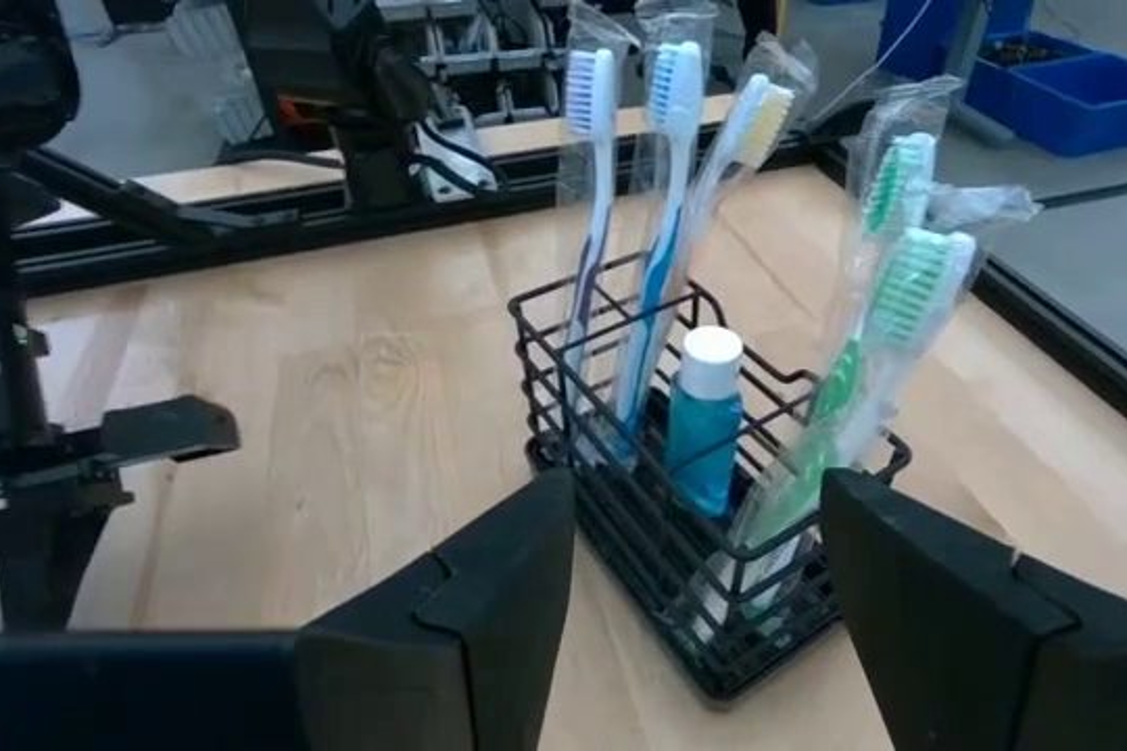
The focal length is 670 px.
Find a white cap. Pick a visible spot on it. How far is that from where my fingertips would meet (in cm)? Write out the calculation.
Where the fingertips would meet: pixel (696, 493), depth: about 10.9 cm
White cap: pixel (714, 345), depth: about 25.3 cm
Ahead = object depth - fingertip depth = 25.3 - 10.9 = 14.4 cm
Right of the fingertips: about 2.1 cm
Down from the fingertips: about -3.1 cm
Distance = sqrt(ahead^2 + right^2 + down^2) = sqrt(14.4^2 + 2.1^2 + (-3.1)^2) = 14.9 cm
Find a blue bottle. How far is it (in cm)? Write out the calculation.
Pixel: (704, 389)
Edge pixels: (670, 417), (739, 423)
Size in pixels = sqrt((739 - 670)^2 + (423 - 417)^2) = 69 px
Actual size: about 2.7 cm
Depth = focal length * actual size / size in pixels = 670 * 2.7 / 69 = 26.2 cm
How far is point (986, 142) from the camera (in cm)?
265.0
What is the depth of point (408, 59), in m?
0.464
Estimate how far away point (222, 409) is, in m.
0.263
